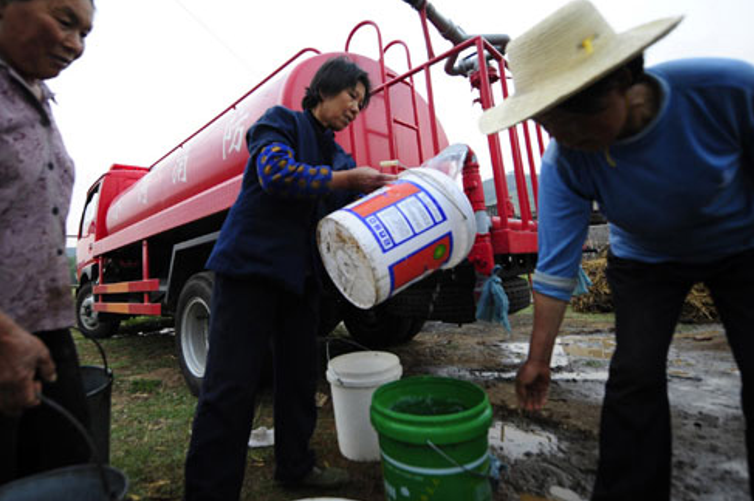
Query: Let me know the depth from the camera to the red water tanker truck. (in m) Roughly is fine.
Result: 3.9 meters.
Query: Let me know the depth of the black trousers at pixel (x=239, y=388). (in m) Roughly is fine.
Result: 2.0 meters.
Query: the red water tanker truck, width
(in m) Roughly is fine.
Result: 2.3 meters.
